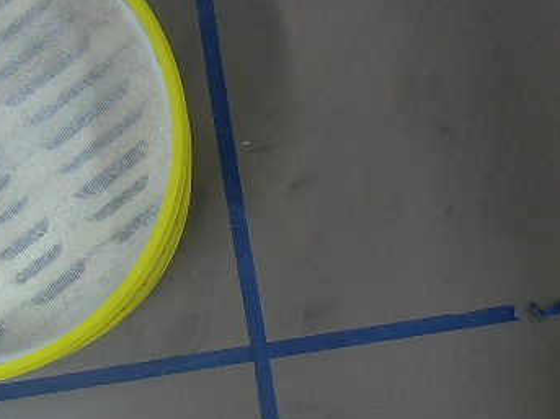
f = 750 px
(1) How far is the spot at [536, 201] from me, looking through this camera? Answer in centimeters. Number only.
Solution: 46.5
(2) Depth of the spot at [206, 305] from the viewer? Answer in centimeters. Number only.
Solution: 44.5
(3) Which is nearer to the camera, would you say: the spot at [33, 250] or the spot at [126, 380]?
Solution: spot at [33, 250]
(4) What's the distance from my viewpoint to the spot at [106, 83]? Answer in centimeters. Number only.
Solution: 35.7
